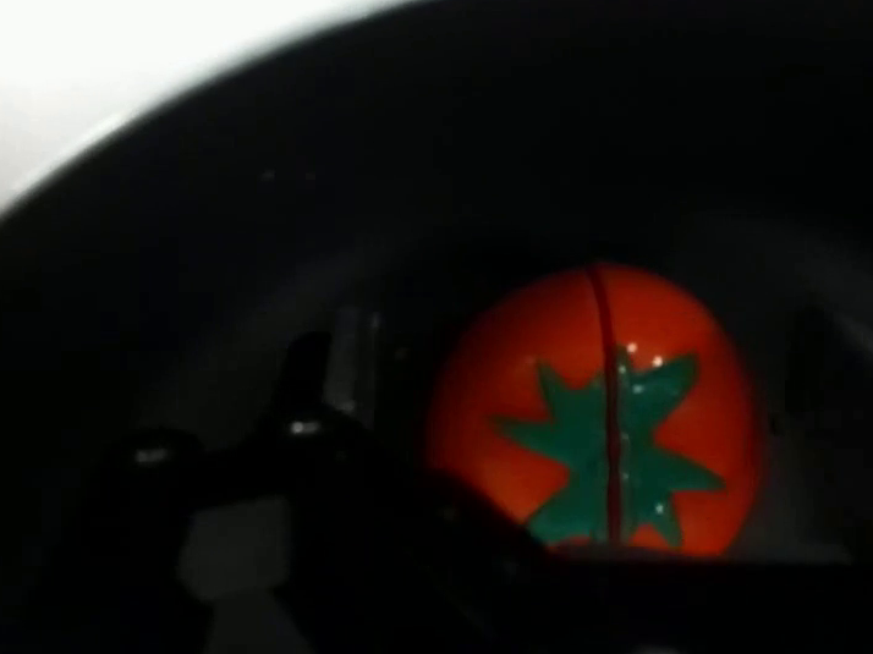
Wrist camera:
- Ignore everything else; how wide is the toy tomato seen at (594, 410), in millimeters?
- 53 millimeters
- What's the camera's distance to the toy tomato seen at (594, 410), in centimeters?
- 13.7 centimeters
